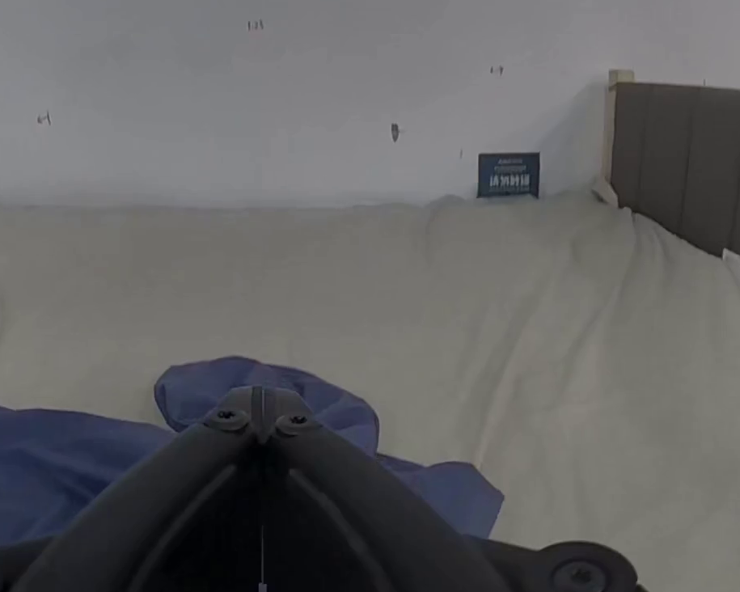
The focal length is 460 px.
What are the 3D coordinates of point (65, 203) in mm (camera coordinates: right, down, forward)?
(-883, -241, 1118)

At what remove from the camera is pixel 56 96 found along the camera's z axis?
3.203 feet

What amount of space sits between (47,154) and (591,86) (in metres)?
1.566

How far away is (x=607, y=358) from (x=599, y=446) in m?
0.140

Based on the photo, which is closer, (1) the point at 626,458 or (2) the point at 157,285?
(1) the point at 626,458

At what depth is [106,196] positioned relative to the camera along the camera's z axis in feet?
3.657

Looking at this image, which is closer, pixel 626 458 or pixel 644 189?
pixel 626 458

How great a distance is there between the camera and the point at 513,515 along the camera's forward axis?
13.04 inches

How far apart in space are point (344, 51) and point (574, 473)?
1013 mm

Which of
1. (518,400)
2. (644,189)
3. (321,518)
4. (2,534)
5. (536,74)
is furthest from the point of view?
(536,74)

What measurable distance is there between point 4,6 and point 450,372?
146.8cm

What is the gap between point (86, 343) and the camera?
0.490 meters

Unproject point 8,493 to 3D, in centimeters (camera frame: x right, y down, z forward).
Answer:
(-27.9, 18.6, 28.3)

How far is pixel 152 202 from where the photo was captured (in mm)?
1139

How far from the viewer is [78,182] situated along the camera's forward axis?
108.9cm

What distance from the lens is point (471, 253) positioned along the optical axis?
0.803m

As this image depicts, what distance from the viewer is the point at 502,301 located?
63.1 centimetres

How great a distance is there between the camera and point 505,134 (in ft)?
3.727

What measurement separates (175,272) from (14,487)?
1.505 feet

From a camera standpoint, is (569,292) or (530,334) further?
(569,292)

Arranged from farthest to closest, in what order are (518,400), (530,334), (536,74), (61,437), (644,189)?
(536,74), (644,189), (530,334), (518,400), (61,437)

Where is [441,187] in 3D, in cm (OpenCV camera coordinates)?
(19.1, -27.6, 118.0)

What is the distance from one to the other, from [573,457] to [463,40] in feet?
3.295
